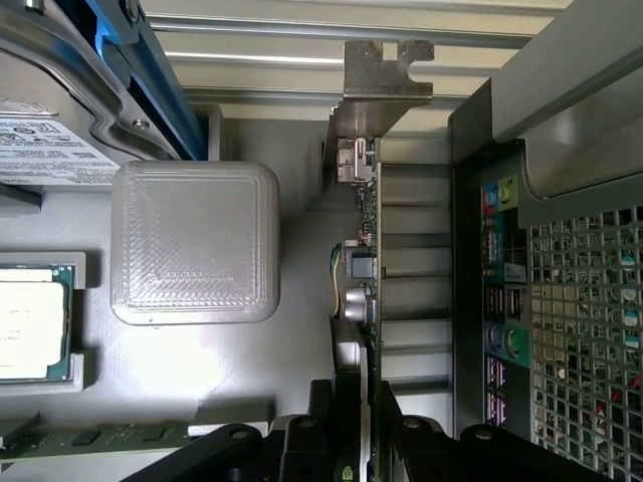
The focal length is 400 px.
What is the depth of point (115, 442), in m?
0.173
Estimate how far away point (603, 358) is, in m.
0.128
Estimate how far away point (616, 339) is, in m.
0.123
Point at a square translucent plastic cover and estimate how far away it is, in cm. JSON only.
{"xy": [195, 225], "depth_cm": 6.4}
